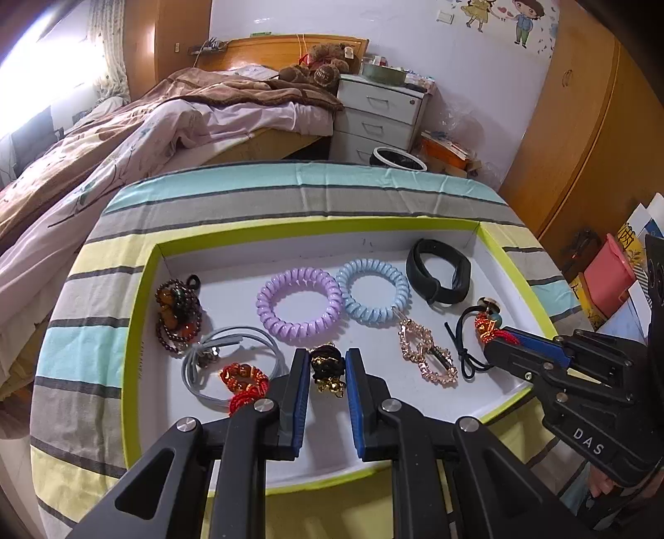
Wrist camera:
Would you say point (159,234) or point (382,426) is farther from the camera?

point (159,234)

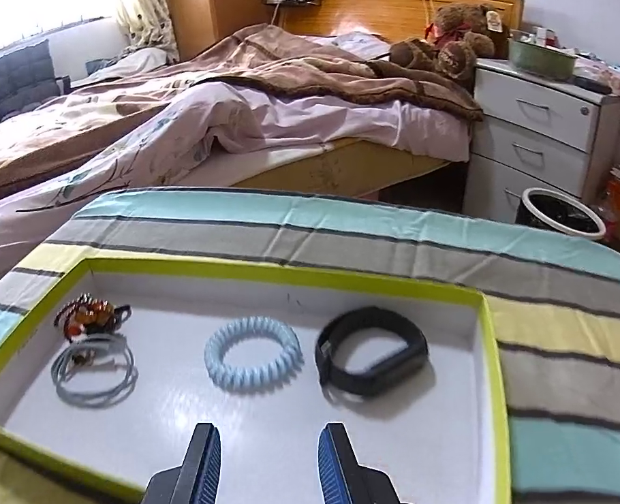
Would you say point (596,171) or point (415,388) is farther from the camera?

point (596,171)

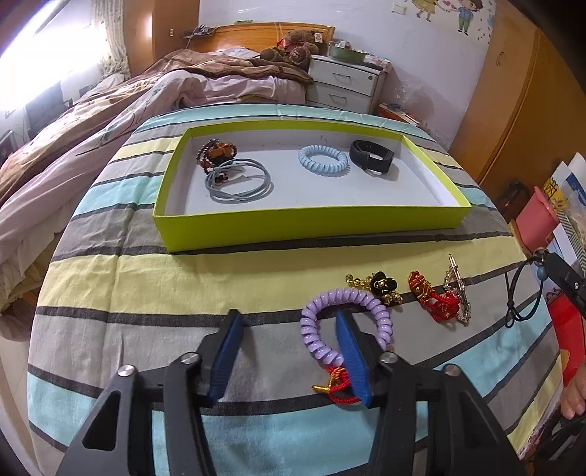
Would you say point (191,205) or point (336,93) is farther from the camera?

point (336,93)

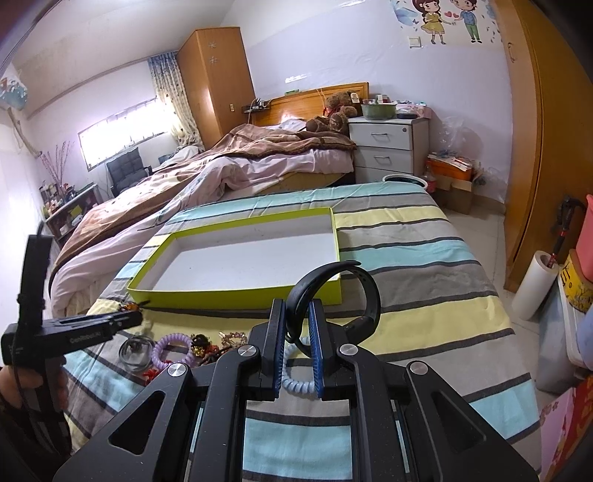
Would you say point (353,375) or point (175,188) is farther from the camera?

point (175,188)

